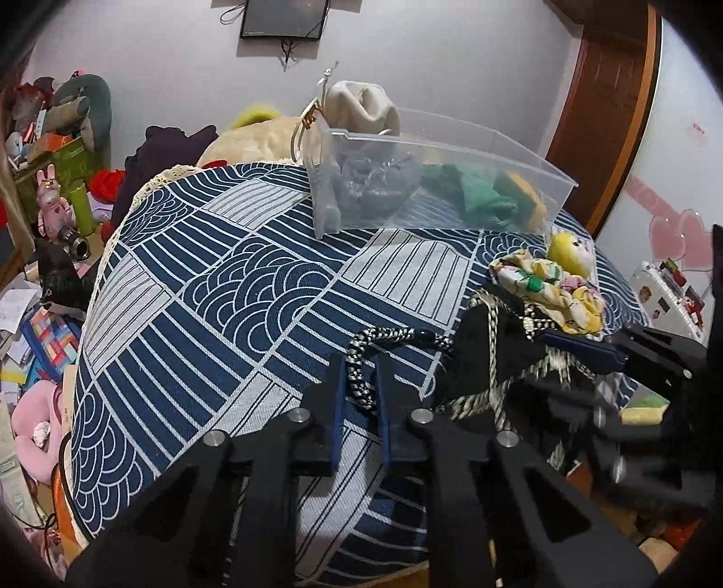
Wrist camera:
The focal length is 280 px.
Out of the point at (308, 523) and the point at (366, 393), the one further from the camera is the point at (366, 393).
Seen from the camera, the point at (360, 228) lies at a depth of 20.0 centimeters.
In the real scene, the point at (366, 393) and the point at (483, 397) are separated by 5.0 centimeters, point to point.
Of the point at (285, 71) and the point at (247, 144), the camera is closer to the point at (247, 144).
